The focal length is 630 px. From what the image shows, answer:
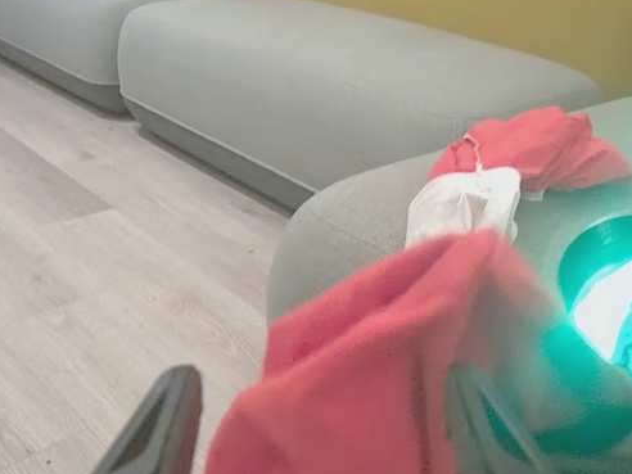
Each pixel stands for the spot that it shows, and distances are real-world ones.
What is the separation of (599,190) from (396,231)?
0.801 feet

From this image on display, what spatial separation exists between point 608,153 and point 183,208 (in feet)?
3.48

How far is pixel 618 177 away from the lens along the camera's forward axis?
2.311 feet

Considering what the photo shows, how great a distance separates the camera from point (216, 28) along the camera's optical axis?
1.56 m

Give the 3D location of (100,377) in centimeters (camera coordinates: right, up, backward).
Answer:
(-33.3, -21.6, -96.1)

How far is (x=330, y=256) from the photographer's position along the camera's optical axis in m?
0.70

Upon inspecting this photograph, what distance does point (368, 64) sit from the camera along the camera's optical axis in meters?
1.28

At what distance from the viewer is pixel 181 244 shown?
1349 mm

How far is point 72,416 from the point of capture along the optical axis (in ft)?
2.89

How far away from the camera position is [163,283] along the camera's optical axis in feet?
3.98

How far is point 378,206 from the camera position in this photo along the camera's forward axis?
706 millimetres

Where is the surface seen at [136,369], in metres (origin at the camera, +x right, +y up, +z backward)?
(-0.283, -0.208, -0.979)

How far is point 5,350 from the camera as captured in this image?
1011mm

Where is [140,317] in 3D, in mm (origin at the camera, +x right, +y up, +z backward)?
(-311, -143, -1109)

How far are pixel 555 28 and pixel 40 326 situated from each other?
53.02 inches
